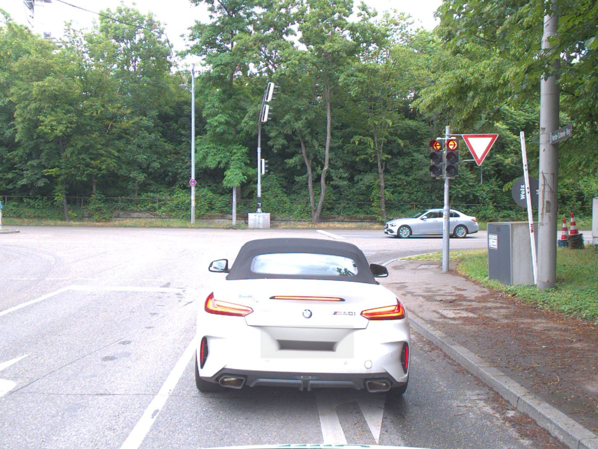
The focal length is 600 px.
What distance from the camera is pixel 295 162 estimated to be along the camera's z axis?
41.4 meters

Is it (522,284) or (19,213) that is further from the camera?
(19,213)

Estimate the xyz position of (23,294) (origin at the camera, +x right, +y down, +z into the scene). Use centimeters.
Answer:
(-500, 122, 1092)

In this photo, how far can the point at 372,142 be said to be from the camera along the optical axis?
129ft

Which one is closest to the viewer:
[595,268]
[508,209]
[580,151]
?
[595,268]

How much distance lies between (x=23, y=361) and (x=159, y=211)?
35.1 metres

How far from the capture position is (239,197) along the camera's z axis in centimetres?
4183

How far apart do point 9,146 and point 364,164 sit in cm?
2473

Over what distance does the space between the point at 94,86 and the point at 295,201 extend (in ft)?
50.4

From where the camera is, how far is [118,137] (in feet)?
150

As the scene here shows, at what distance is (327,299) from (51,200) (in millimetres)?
39770

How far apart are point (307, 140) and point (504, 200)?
14.6 m

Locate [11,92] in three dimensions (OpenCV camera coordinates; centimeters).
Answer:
(-1819, -793, 3784)

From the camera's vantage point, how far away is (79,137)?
128 feet

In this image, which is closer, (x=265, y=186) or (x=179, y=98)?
(x=265, y=186)

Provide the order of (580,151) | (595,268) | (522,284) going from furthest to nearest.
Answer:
(580,151) → (595,268) → (522,284)

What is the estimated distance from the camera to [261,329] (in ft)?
15.2

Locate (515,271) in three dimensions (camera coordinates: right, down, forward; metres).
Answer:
(4.34, 0.88, 12.13)

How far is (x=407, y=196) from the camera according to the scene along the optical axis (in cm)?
4148

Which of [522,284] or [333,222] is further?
[333,222]

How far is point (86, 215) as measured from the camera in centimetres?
3999

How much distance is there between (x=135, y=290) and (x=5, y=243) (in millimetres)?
15031

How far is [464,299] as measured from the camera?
10862 millimetres
